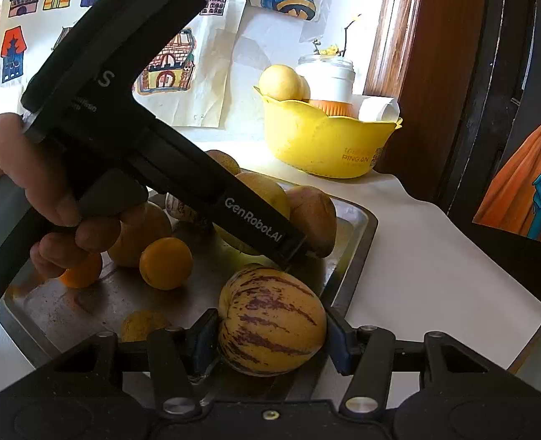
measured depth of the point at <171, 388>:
59 millimetres.
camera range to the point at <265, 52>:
455 millimetres.
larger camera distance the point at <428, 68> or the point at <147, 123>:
The point at <428, 68>.
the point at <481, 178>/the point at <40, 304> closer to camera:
The point at <40, 304>.
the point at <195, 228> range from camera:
256 millimetres.
